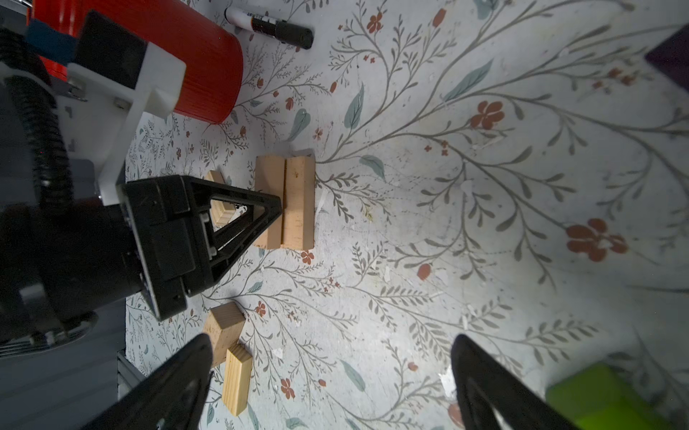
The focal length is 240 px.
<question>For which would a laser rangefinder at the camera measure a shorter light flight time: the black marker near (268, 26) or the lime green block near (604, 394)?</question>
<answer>the lime green block</answer>
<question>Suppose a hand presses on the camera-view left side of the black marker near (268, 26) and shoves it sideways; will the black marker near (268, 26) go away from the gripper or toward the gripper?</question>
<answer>toward the gripper</answer>
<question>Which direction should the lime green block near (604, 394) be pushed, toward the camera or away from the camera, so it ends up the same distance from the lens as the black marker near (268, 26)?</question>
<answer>away from the camera</answer>
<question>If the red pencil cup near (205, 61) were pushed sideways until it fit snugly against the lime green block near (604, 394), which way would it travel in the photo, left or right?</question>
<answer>right</answer>
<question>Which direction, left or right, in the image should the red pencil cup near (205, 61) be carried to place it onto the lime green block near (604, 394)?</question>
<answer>right</answer>
